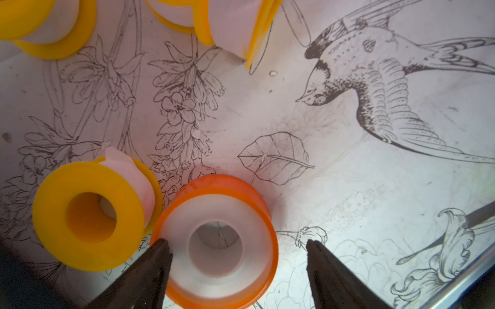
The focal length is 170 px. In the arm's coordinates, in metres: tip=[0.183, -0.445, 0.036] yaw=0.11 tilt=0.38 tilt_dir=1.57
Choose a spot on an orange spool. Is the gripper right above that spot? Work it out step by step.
Orange spool: at (214, 193)
Going straight down, the gripper lands at: (239, 249)
Error right in the image ≈ -0.013 m
Error up in the image ≈ 0.032 m
Image right, in the arm's axes = (cos(yaw), sin(yaw)) = (cos(0.11), sin(0.11)) = (0.994, 0.110)
Image up, in the arm's axes = (-sin(yaw), cos(yaw)) = (-0.110, 0.994)
Move = error right × image right + error up × image up = -0.013 × (0.994, 0.110) + 0.032 × (-0.110, 0.994) = (-0.016, 0.030) m
Goal = tip + move = (0.183, -0.445) + (-0.016, 0.030) = (0.167, -0.415) m
Distance to move = √((-0.016)² + 0.030²) = 0.034 m
Lined up (within 0.02 m)? 0.034 ≥ 0.02, so no
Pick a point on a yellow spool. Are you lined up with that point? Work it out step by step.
Yellow spool: at (91, 241)
Going straight down, the gripper lands at: (239, 249)
Error right in the image ≈ -0.082 m
Error up in the image ≈ 0.003 m
Image right, in the arm's axes = (cos(yaw), sin(yaw)) = (cos(0.11), sin(0.11)) = (0.994, 0.110)
Image up, in the arm's axes = (-sin(yaw), cos(yaw)) = (-0.110, 0.994)
Move = error right × image right + error up × image up = -0.082 × (0.994, 0.110) + 0.003 × (-0.110, 0.994) = (-0.082, -0.006) m
Goal = tip + move = (0.183, -0.445) + (-0.082, -0.006) = (0.101, -0.451) m
Distance to move = √((-0.082)² + (-0.006)²) = 0.082 m
Lined up (within 0.02 m)? 0.082 ≥ 0.02, so no
